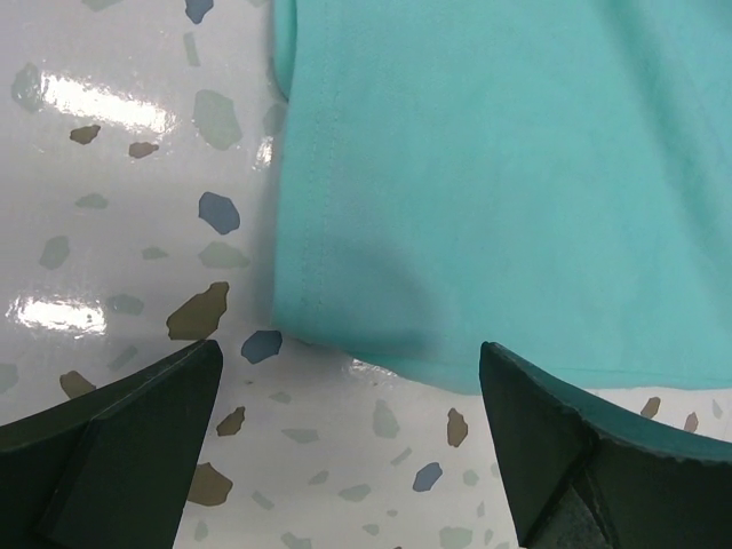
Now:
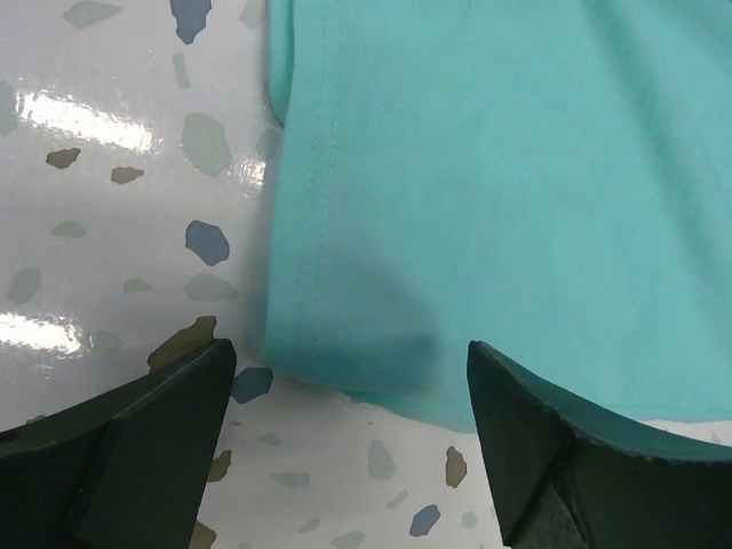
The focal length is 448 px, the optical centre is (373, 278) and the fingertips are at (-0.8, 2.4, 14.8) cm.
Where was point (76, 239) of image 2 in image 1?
[99, 210]
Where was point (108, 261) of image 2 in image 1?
[128, 230]
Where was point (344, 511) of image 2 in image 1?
[351, 466]
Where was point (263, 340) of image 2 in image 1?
[270, 313]
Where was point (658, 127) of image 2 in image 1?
[660, 97]
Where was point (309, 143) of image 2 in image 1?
[312, 117]
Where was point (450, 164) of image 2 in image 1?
[450, 135]
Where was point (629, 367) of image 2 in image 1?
[629, 335]
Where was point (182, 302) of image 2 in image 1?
[197, 269]
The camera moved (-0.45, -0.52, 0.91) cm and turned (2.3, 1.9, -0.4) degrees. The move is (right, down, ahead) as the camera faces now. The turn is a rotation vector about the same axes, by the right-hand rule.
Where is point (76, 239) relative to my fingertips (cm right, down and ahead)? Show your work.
Match in image 1: (99, 210)
Lens distortion: small
With the camera's turn undone = (99, 210) rotated by (-2.3, -1.9, 0.4) degrees = (80, 225)
Disparity in y = 225 − 239 = -14 px
Pixels from centre = 225 − 278 = -53 px
Depth = (focal length × move down − pixels from centre × move ahead) / disparity = (448 × (-0.52) − (-53) × 0.91) / (-14) = (-232.96 − (-48.23)) / (-14) = -184.73 / (-14) = 13.2 cm
Right of the camera ≈ -8.9 cm
Down from the camera ≈ -1.2 cm
From the fingertips = (right, down, depth) − fingertips = (-8.9, -1.2, 13.2) − (-0.8, 2.4, 14.8) = (-8.1, -3.6, -1.6) cm
Between the fingers? no
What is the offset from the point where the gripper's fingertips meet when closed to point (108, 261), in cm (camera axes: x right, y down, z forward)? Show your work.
Match in image 1: (128, 230)
Lens distortion: small
With the camera's turn undone = (128, 230) rotated by (-2.3, -1.9, 0.4) degrees = (110, 246)
Disparity in y = 246 − 261 = -15 px
Pixels from centre = 246 − 278 = -32 px
Depth = (focal length × move down − pixels from centre × move ahead) / disparity = (448 × (-0.52) − (-32) × 0.91) / (-15) = (-232.96 − (-29.12)) / (-15) = -203.84 / (-15) = 13.6 cm
Right of the camera ≈ -8.2 cm
Down from the camera ≈ -0.5 cm
From the fingertips = (right, down, depth) − fingertips = (-8.2, -0.5, 13.6) − (-0.8, 2.4, 14.8) = (-7.4, -2.9, -1.2) cm
Between the fingers? no
